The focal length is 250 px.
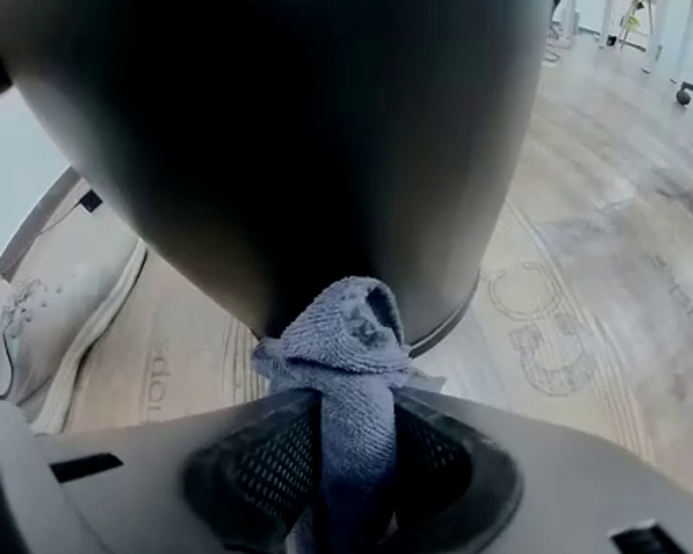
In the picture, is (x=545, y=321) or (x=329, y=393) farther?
(x=545, y=321)

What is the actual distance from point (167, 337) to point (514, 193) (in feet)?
1.285

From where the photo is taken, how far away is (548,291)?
6.47 inches

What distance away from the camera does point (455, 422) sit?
7.0 centimetres

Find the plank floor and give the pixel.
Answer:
(623, 275)

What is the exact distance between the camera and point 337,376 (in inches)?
3.64

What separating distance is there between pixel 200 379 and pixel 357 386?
0.167 m

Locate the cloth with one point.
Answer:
(347, 342)

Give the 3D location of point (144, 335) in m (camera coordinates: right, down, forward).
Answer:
(-0.218, 0.065, 0.223)

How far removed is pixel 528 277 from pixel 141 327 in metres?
0.386

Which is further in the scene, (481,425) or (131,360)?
(131,360)

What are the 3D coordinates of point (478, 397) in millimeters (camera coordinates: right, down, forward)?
(84, 79, 140)

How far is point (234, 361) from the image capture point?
19.0 cm

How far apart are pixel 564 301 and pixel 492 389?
0.312ft

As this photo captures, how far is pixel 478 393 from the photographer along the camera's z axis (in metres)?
0.142

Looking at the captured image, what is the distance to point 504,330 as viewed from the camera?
15.8 centimetres

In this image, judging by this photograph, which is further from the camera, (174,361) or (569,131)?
(569,131)

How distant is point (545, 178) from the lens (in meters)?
0.231

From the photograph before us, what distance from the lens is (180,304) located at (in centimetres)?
23.5
